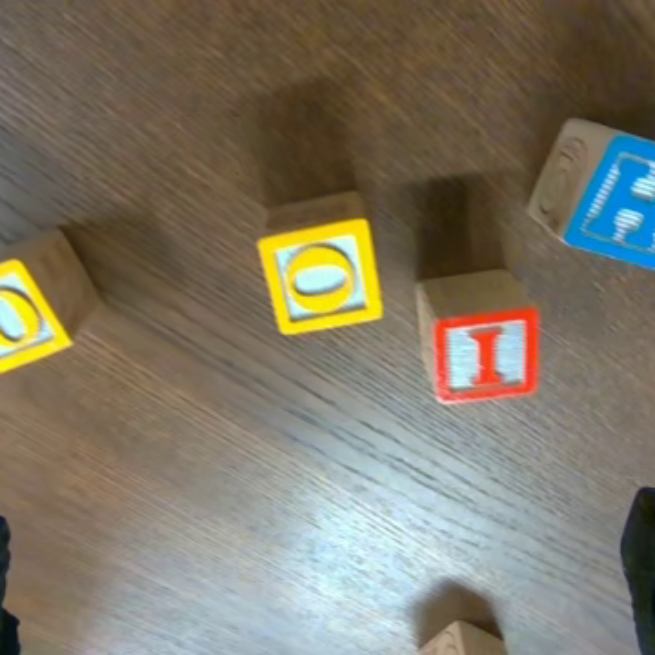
Q1. From the hand camera, give the yellow cube at (19, 306)'s vertical offset from the gripper centerline.
A1. The vertical component of the yellow cube at (19, 306)'s offset from the gripper axis, in the wrist image, is 4 millimeters up.

Q2. Tool tip moves 130 millimeters along its heading. Still short of the yellow cube at (19, 306) afterwards? Yes or no?
A2. No.

Q3. Where's the yellow cube at (19, 306) relative to the claw, left or right?
A3. To reach the yellow cube at (19, 306), the hand has to go left.

